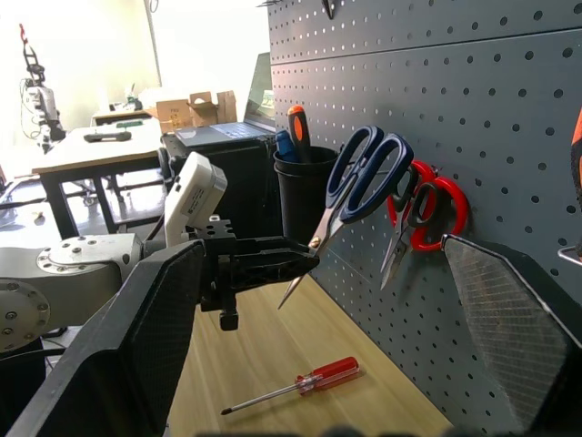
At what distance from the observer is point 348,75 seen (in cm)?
42.3

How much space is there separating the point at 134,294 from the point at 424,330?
0.38 metres

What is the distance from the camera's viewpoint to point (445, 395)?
14.84 inches

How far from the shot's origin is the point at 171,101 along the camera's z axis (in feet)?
4.40

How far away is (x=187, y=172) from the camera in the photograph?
240mm

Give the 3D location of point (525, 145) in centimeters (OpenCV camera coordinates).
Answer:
(16.6, -5.1, 24.7)

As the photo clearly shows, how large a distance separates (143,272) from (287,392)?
40.7cm

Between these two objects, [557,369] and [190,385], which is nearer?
[557,369]

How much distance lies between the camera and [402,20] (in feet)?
1.07

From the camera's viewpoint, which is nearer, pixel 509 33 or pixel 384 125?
pixel 509 33

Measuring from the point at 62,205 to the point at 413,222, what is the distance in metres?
1.12

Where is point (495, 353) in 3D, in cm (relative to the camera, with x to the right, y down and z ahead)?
(4.8, 3.1, 8.1)

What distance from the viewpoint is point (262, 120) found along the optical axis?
1.10 metres

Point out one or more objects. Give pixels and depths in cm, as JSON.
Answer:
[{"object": "red-handled scissors", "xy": [419, 214], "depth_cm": 33.4}, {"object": "slim red-handled screwdriver", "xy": [296, 385], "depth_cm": 43.2}]

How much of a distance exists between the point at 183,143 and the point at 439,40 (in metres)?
0.77

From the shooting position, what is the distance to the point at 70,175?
108.6 cm

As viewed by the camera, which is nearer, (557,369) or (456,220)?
(557,369)

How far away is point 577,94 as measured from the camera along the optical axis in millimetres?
212
